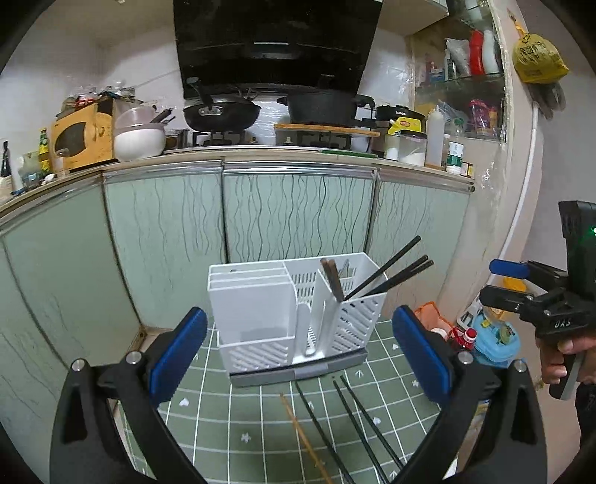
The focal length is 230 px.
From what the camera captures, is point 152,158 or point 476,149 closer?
point 152,158

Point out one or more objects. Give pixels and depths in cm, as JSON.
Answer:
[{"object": "wok", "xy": [222, 112], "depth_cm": 67.7}, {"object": "white caddy", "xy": [294, 317], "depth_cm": 28.2}]

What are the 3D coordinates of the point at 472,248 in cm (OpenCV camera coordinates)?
(68.5, 0.4, 70.9)

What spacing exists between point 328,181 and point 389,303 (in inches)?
21.57

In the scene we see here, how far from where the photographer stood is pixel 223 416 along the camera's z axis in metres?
0.260

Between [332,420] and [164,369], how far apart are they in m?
0.313

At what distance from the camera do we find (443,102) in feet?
2.620

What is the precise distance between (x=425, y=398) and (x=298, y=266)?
0.324 meters

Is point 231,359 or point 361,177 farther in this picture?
point 361,177

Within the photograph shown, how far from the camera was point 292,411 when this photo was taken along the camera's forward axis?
27.9cm

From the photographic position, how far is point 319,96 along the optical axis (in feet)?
2.377

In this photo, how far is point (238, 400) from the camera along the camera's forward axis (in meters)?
0.291

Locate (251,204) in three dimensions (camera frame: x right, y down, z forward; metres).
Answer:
(-0.136, -0.125, 0.650)

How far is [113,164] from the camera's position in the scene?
53.5 cm

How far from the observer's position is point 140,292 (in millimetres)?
741

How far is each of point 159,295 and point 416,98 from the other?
1.614 metres

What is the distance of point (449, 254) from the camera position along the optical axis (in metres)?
0.795

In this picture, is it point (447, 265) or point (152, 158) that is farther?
point (447, 265)
